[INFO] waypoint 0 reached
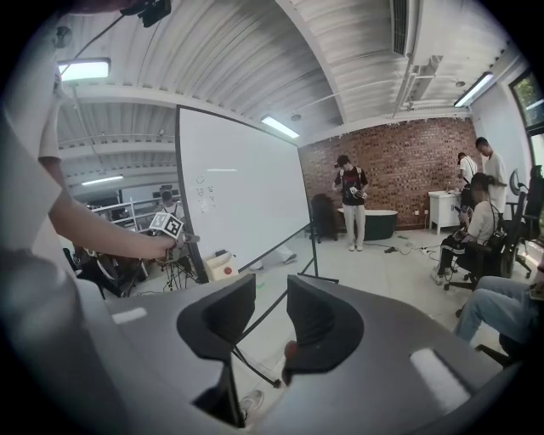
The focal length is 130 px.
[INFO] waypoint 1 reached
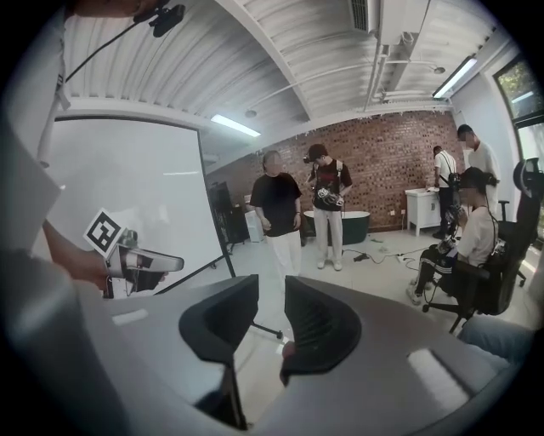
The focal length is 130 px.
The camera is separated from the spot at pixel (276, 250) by 1.31 metres.
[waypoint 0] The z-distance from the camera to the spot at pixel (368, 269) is 1.43 metres.
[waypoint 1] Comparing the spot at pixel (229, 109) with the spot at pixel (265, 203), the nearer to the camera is the spot at pixel (265, 203).
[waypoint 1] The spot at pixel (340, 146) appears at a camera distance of 2.21 metres.
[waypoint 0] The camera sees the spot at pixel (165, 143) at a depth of 2.04 metres.
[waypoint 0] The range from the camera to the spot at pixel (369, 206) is 2.50 metres.
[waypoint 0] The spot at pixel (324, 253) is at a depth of 2.18 metres.
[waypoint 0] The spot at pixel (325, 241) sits 2.68 metres from the camera.
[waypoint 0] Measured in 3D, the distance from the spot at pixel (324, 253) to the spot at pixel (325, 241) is 0.56 metres.
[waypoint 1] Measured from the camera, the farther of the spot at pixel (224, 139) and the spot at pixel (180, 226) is the spot at pixel (224, 139).
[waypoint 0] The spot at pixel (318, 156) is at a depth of 2.92 metres.
